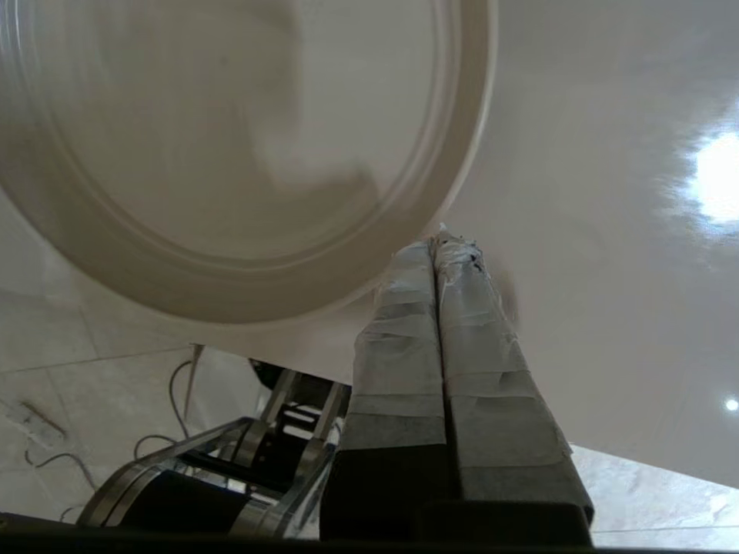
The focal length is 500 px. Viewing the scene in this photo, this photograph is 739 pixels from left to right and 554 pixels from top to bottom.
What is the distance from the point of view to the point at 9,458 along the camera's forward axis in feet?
5.676

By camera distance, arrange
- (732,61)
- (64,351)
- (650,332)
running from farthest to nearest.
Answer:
(64,351), (650,332), (732,61)

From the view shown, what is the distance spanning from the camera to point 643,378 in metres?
0.191

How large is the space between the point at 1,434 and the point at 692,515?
206.9 centimetres

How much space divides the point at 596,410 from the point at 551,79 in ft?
0.426

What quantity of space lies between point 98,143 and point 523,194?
0.557 ft

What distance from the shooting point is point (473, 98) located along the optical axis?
168mm

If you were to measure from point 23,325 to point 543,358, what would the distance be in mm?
1678

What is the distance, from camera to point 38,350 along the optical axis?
1.511 meters

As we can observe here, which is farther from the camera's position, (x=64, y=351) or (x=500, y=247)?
(x=64, y=351)

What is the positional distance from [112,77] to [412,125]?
117 mm

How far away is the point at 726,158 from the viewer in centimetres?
16.3

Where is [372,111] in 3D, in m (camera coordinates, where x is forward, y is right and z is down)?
(0.181, 0.001, -0.060)

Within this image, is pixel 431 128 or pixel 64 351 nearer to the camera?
pixel 431 128

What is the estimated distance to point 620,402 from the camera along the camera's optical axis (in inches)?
7.73

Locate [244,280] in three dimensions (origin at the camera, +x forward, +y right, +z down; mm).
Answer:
(210, -51, 1)

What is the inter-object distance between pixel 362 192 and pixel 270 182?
0.121 feet

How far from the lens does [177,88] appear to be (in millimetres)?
193

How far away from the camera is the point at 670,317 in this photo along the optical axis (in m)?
0.182

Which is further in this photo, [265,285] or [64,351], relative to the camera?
[64,351]

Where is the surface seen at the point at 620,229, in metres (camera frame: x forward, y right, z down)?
(0.176, 0.091, -0.017)

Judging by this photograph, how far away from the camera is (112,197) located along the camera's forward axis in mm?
213

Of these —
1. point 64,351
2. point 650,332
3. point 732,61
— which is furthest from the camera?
point 64,351
